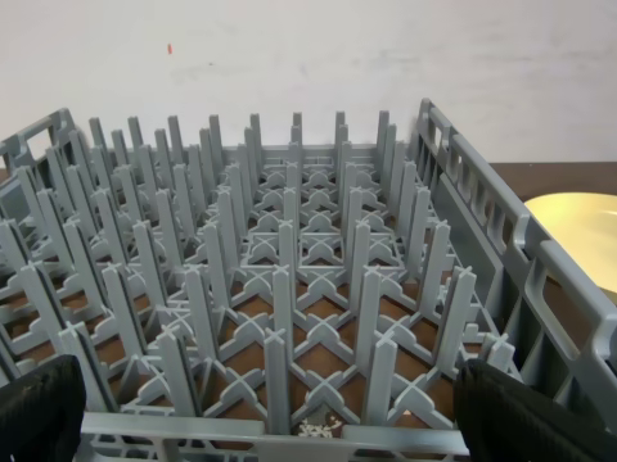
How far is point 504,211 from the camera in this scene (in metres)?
0.306

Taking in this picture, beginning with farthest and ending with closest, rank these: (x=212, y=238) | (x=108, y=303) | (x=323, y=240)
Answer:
1. (x=323, y=240)
2. (x=108, y=303)
3. (x=212, y=238)

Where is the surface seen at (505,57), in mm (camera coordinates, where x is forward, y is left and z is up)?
(539, -243, 216)

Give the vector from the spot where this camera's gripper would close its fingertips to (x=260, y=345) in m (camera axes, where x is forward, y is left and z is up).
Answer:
(0.206, 0.026, -0.050)

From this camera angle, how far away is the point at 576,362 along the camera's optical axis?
22.1 cm

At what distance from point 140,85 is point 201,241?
27.9cm

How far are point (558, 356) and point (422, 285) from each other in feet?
0.332

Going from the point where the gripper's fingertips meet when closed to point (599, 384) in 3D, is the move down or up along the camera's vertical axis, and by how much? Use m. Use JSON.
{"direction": "down", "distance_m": 0.037}

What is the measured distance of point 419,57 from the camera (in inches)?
21.17

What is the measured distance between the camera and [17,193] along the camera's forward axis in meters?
0.434

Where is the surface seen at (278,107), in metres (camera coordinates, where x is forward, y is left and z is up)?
(0.566, 0.042, 0.168)

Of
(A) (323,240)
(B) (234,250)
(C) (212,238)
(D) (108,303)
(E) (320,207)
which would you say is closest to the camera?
(C) (212,238)

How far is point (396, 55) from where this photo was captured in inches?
21.11

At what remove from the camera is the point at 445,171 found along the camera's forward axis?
43.1cm

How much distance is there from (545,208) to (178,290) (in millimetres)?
388

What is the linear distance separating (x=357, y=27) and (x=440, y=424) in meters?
0.453

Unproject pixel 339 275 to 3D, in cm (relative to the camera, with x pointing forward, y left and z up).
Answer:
(36.2, -2.6, -3.8)

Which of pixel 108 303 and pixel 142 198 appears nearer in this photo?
pixel 108 303

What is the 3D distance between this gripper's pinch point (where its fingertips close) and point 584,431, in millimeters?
59

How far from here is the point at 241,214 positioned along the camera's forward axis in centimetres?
41.9

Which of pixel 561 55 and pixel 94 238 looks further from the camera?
pixel 561 55

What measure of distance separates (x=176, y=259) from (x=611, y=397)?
311mm

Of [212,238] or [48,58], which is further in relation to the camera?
[48,58]

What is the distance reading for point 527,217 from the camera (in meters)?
0.283

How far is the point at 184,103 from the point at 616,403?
54.0cm

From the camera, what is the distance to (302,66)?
1.772ft

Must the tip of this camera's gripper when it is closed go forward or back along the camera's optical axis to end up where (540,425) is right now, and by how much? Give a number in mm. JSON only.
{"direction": "back", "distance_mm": 24}
